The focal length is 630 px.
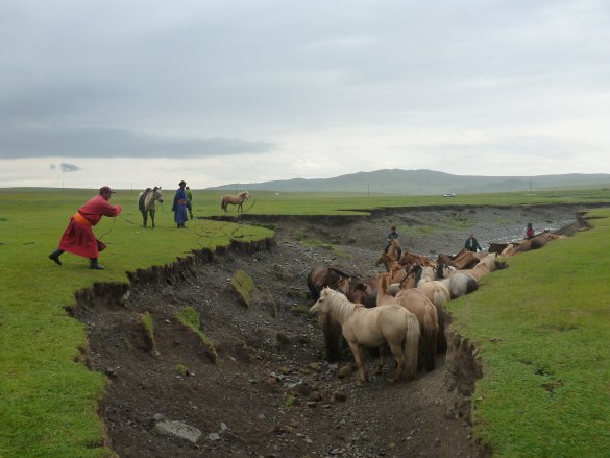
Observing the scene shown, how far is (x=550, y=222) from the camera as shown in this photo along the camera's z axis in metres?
56.9

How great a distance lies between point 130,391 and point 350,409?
407 centimetres

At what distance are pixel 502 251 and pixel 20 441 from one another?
21268 millimetres

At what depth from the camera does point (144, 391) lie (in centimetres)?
999

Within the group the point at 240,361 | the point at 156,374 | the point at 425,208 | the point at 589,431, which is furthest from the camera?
the point at 425,208

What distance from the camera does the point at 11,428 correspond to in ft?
22.4

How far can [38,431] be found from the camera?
6.81 metres

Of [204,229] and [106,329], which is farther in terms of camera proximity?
[204,229]

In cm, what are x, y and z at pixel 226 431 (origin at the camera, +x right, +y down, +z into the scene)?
(-121, 314, 971)

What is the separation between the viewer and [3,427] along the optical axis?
6828 mm

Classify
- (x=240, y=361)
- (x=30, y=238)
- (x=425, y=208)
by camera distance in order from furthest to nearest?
(x=425, y=208) > (x=30, y=238) > (x=240, y=361)

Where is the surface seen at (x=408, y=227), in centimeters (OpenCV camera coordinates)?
(755, -7, 4600)

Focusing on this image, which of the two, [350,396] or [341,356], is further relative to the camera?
[341,356]

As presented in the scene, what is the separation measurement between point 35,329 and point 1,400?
288 centimetres

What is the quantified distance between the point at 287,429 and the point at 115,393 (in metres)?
2.84

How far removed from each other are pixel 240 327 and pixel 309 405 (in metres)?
5.44

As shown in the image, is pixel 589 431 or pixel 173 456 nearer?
pixel 589 431

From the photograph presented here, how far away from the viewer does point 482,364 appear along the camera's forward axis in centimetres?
916

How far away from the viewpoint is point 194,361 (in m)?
12.8

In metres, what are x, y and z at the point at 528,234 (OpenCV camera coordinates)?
(11.00, 0.26, 31.03)

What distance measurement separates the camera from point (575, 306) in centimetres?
1177

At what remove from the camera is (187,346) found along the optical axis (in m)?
13.4

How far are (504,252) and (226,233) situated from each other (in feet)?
37.6
